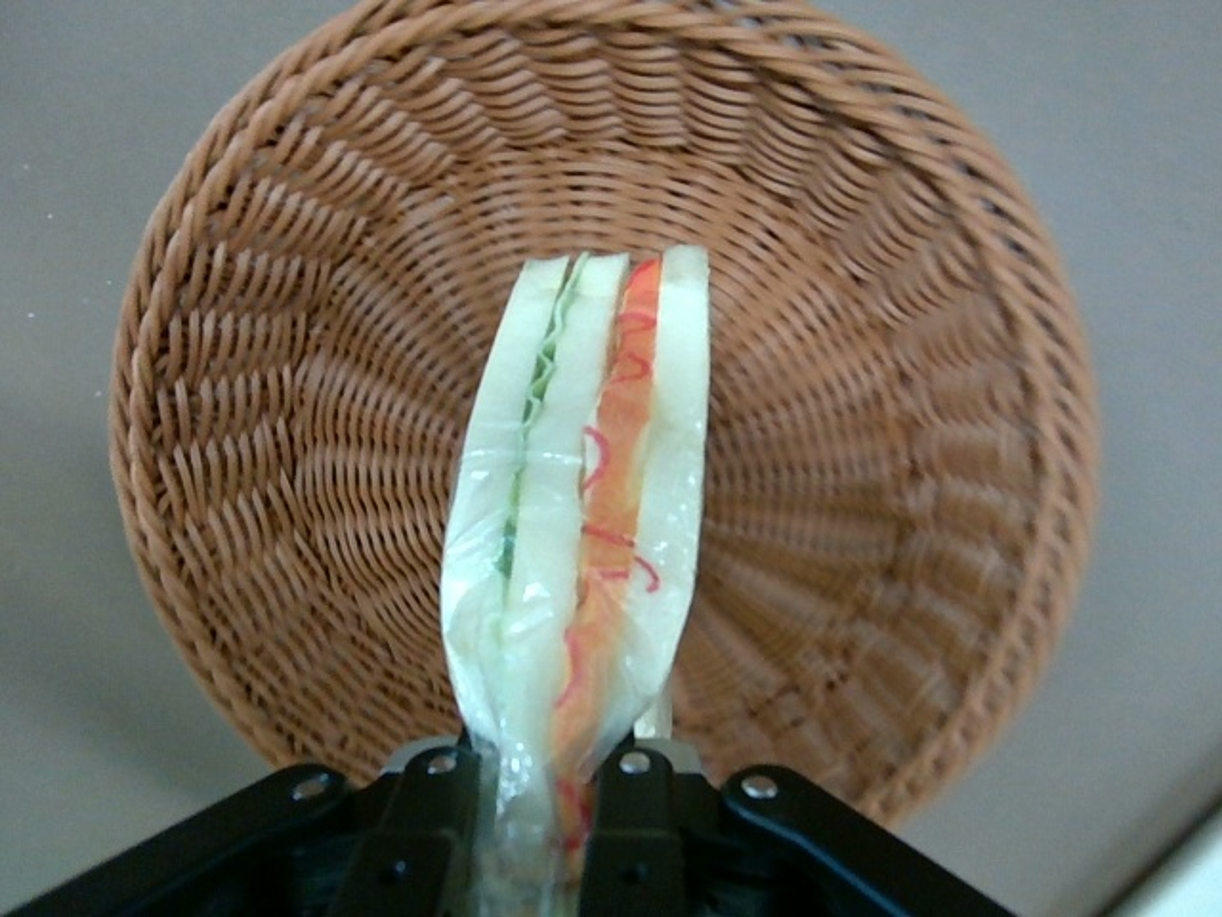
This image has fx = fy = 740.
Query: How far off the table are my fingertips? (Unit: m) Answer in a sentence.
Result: The drop is 0.122 m.
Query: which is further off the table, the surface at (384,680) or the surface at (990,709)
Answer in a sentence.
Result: The surface at (990,709) is higher.
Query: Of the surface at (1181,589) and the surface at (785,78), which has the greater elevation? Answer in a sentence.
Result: It's the surface at (785,78).
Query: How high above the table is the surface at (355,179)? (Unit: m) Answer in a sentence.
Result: Its height is 0.030 m.
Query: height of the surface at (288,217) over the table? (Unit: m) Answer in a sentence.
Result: Its height is 0.037 m.
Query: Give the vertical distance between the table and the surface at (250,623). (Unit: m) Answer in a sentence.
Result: Its height is 0.040 m.
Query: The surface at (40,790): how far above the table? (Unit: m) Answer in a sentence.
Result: It's 0.000 m up.
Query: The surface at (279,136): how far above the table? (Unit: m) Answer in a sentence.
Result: Its height is 0.053 m.
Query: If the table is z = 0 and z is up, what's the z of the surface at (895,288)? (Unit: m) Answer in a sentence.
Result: It's 0.026 m up.
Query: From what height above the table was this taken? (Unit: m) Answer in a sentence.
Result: It's 0.263 m up.
